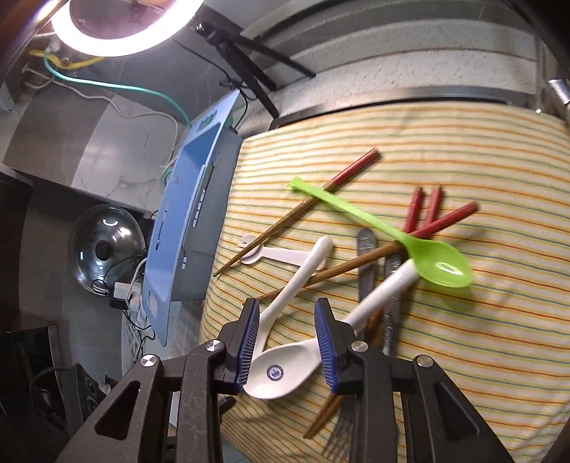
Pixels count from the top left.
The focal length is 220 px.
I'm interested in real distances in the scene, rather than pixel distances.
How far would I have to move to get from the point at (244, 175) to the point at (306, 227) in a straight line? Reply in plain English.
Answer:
The estimated distance from the point at (306, 227) to the point at (244, 175) is 131 millimetres.
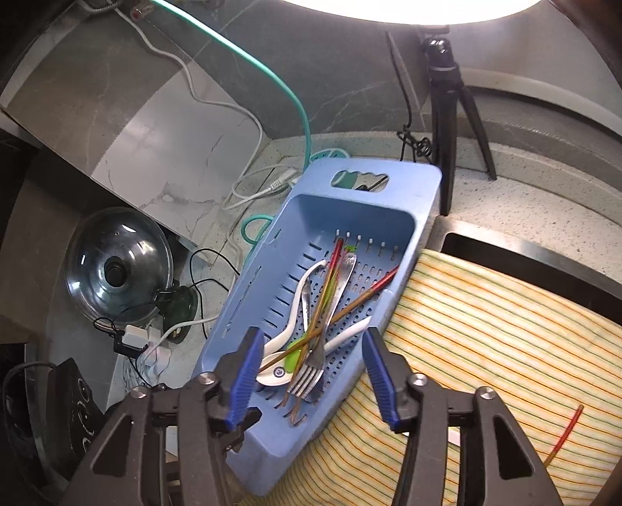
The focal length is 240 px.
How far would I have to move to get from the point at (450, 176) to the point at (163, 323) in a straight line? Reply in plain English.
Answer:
The estimated distance from the point at (163, 323) to the point at (450, 176) is 611 millimetres.
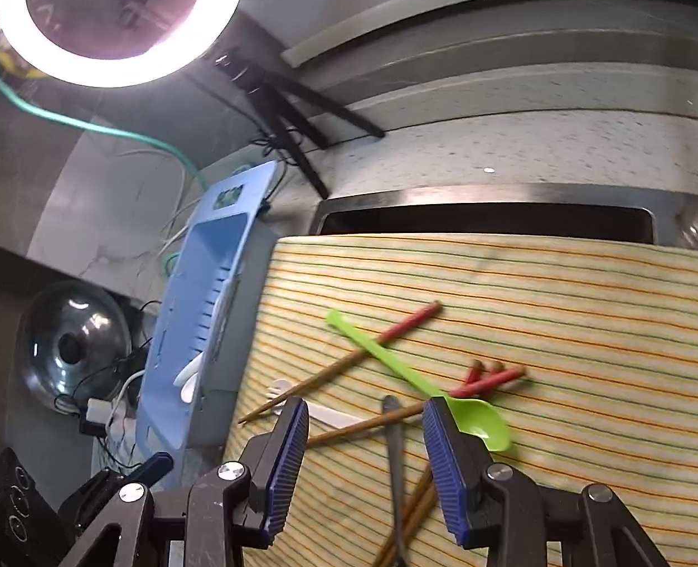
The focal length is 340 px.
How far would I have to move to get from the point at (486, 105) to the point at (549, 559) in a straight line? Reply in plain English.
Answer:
The estimated distance from the point at (549, 559) to the point at (486, 105) is 375 millimetres.
